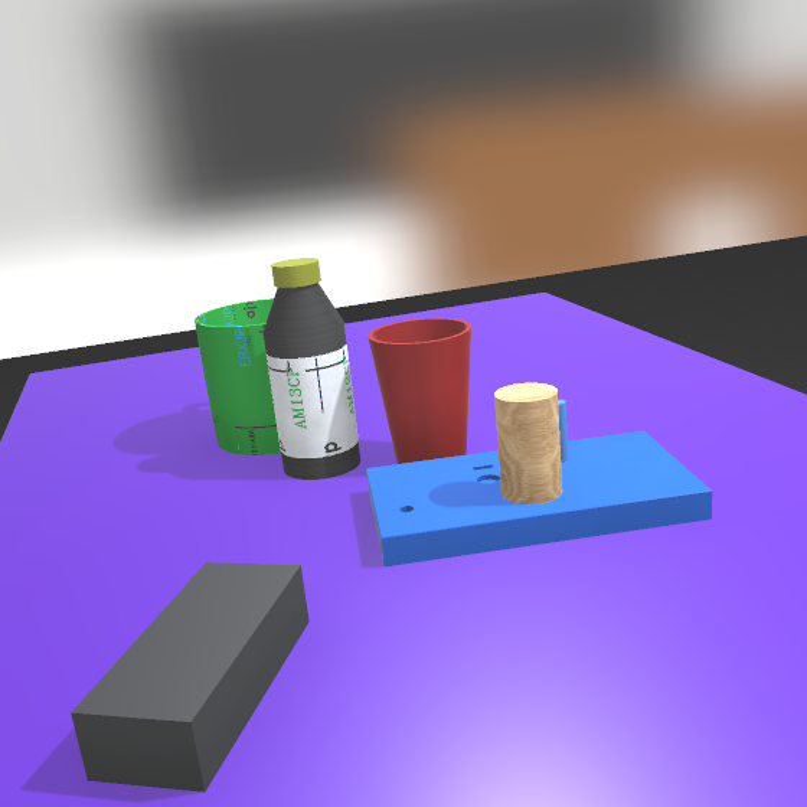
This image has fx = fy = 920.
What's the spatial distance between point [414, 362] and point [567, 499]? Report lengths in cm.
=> 12.9
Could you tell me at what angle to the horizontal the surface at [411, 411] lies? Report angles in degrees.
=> 83
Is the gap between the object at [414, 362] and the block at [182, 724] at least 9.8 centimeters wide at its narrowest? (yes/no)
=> Yes
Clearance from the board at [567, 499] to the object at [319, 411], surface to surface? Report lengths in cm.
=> 3.9
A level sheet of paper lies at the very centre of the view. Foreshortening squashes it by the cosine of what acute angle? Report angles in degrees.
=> 72
